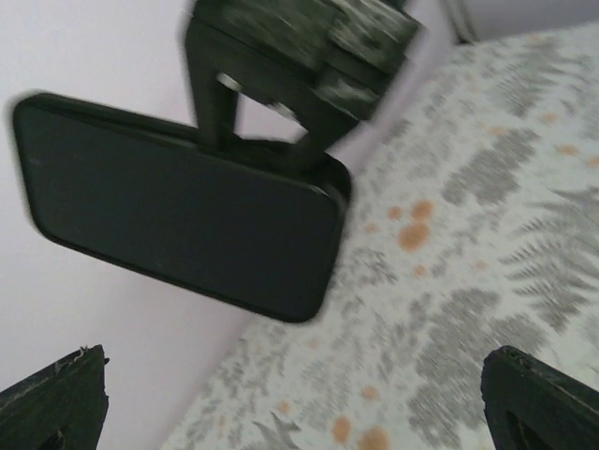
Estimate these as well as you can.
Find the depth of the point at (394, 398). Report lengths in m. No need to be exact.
I'd estimate 0.39 m.
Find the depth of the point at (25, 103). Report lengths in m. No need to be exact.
I'd estimate 0.16 m.
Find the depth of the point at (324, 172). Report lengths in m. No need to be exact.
I'd estimate 0.15 m.
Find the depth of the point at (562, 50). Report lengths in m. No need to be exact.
I'd estimate 0.55 m.
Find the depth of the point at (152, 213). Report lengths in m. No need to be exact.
I'd estimate 0.17 m.
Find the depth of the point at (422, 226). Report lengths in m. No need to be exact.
I'd estimate 0.50 m.
